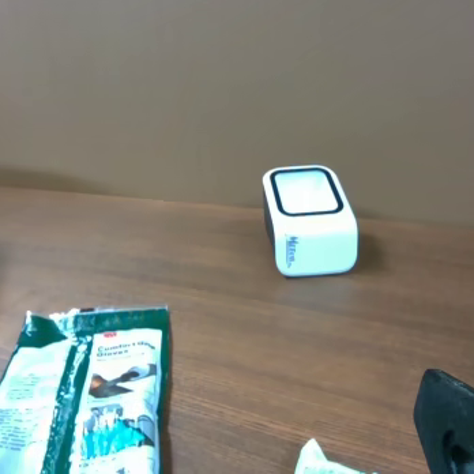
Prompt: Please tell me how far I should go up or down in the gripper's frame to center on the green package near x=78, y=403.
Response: Down: 17.6 cm.

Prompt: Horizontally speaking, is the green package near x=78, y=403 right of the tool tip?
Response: No.

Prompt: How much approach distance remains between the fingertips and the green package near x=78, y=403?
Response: 16.3 cm.

